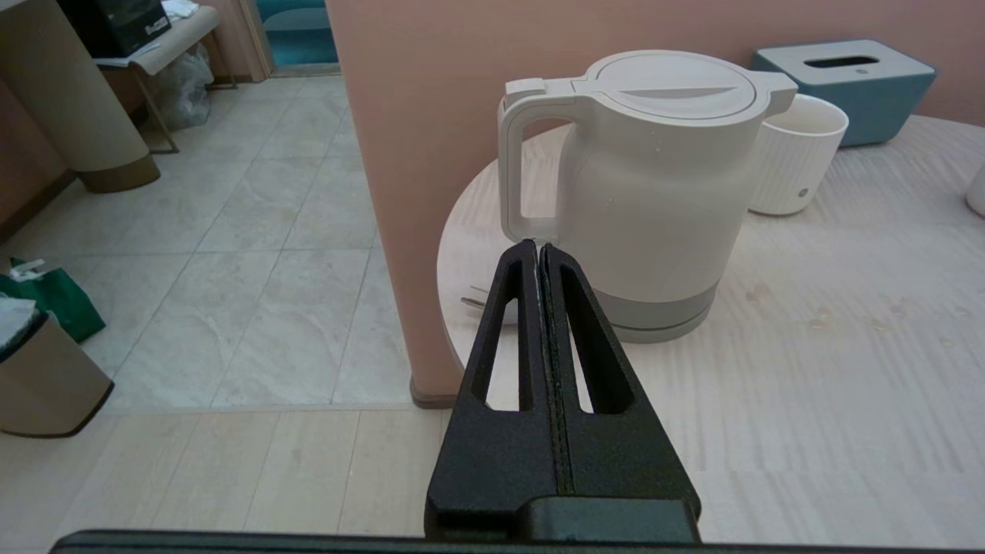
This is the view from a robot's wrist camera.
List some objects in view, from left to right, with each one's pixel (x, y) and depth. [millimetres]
beige trash can: [49, 388], 1133 mm
green bag: [54, 291], 1324 mm
clear plastic bag: [181, 97], 2147 mm
white electric kettle: [655, 191], 303 mm
white ribbed cup: [795, 148], 453 mm
blue tissue box: [877, 86], 540 mm

